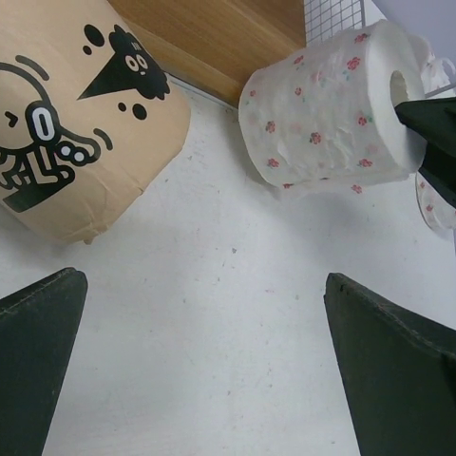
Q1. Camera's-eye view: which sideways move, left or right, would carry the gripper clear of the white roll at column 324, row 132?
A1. left

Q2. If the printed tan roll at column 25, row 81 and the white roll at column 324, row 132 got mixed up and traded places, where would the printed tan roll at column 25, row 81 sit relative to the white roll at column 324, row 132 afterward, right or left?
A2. right

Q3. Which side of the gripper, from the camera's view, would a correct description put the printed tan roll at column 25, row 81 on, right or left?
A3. left

